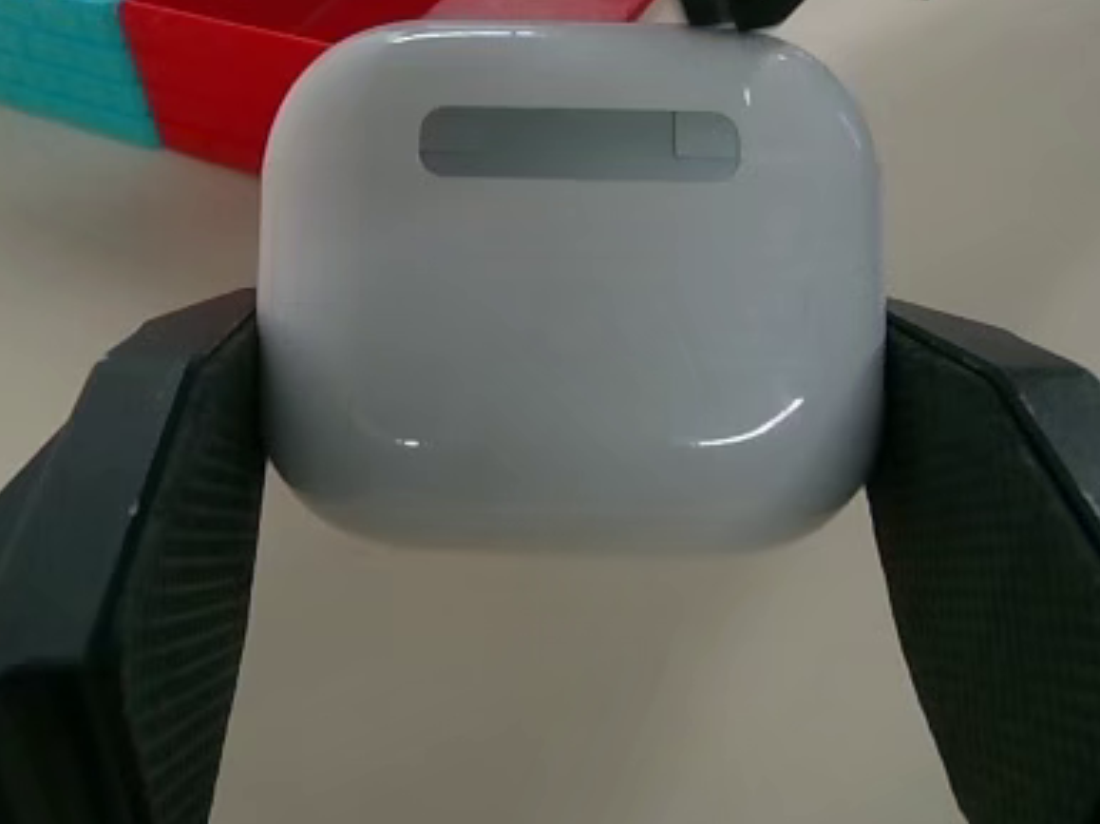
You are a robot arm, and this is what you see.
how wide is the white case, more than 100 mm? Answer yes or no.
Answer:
no
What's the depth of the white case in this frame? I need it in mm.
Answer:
89
